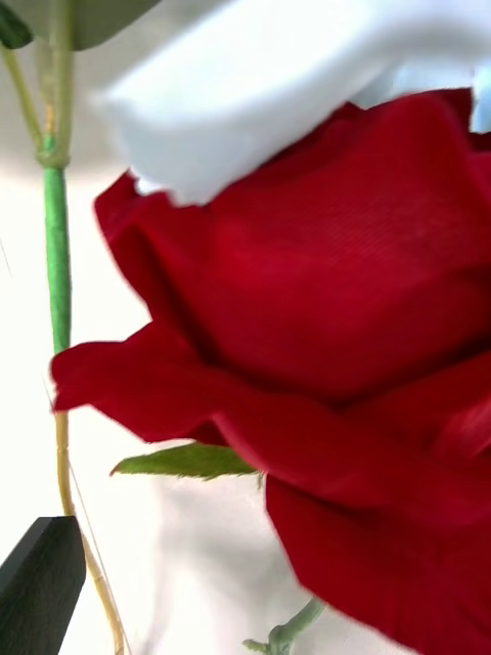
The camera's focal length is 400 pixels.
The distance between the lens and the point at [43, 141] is 4.4in.
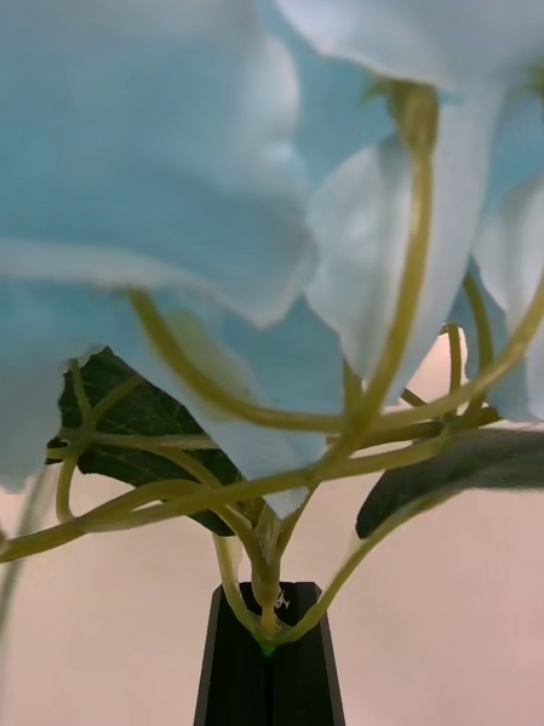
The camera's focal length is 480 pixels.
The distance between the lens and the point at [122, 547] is 9.5in.
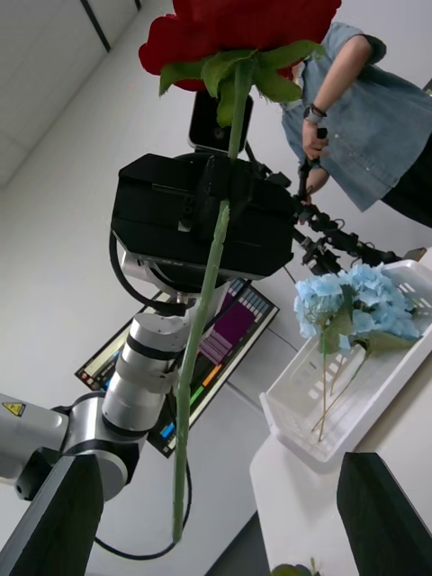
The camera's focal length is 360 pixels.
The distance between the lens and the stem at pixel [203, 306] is 6.0in.
